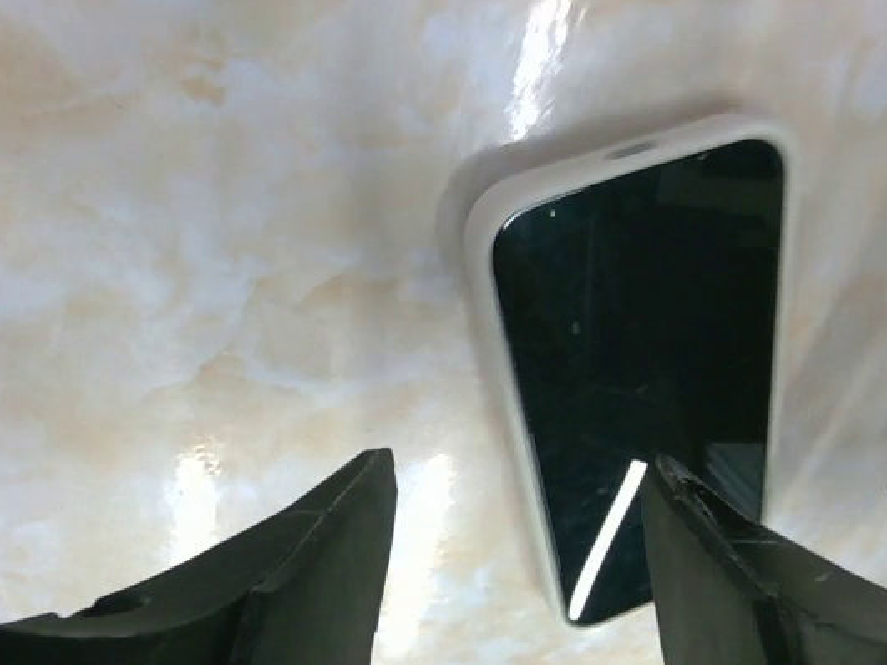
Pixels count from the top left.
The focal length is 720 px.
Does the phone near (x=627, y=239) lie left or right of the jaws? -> Right.
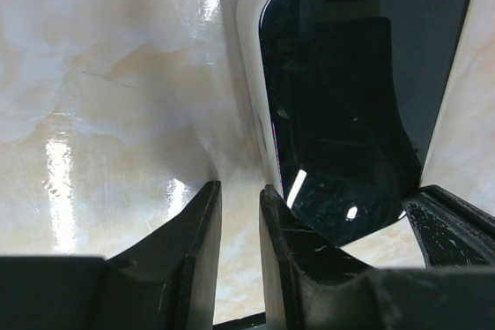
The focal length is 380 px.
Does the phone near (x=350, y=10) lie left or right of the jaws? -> Right.
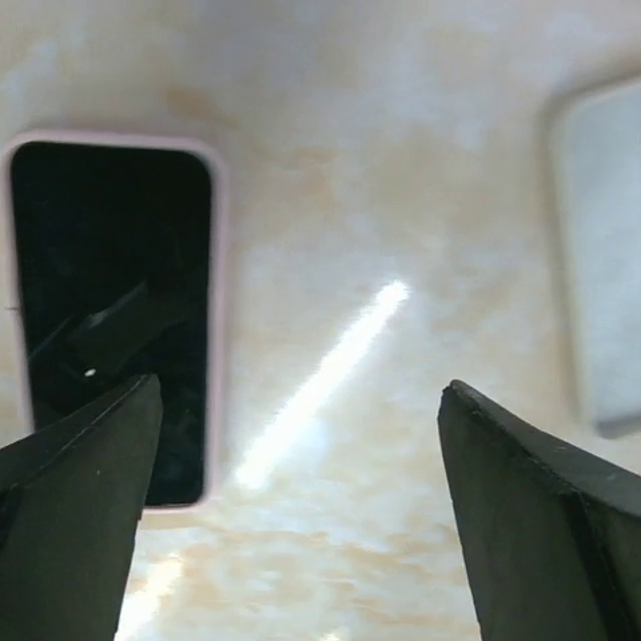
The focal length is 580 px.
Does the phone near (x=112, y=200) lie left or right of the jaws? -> Left.
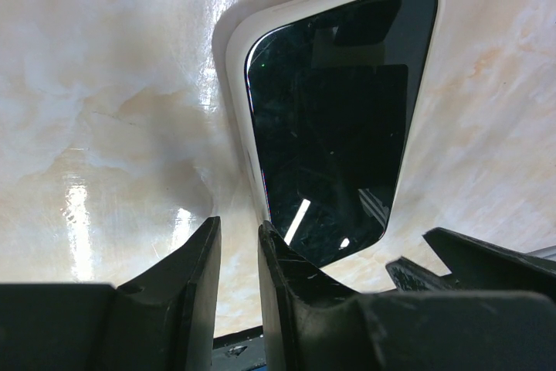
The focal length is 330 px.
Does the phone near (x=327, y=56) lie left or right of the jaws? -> Right.
